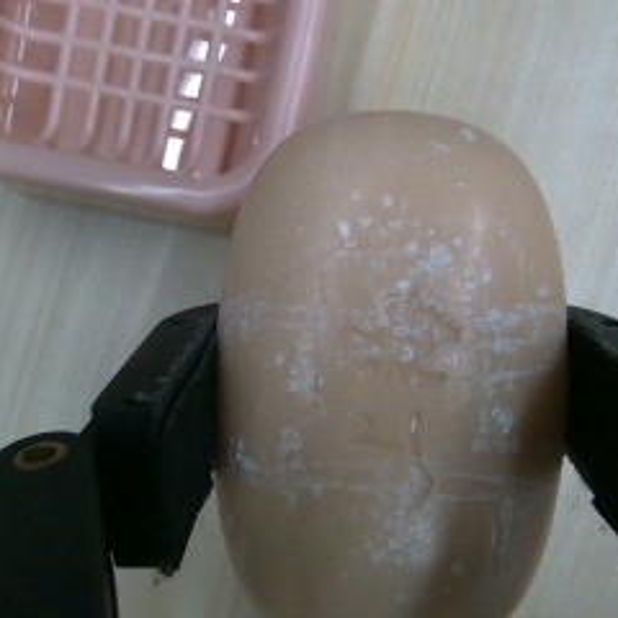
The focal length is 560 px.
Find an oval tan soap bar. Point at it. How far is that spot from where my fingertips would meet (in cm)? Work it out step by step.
Where the fingertips would meet: at (385, 346), depth ≈ 11.4 cm
Oval tan soap bar: at (392, 418), depth ≈ 7.4 cm
Ahead = object depth - fingertip depth = 7.4 - 11.4 = -4.0 cm
Right of the fingertips ≈ -0.2 cm
Down from the fingertips ≈ 0.7 cm
Total distance = √(ahead² + right² + down²) = √((-4.0)² + (-0.2)² + 0.7²) = 4.1 cm
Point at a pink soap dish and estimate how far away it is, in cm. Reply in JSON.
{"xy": [34, 96], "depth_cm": 13.2}
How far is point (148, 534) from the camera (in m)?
0.069
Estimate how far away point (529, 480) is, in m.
0.079
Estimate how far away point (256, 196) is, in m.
0.084
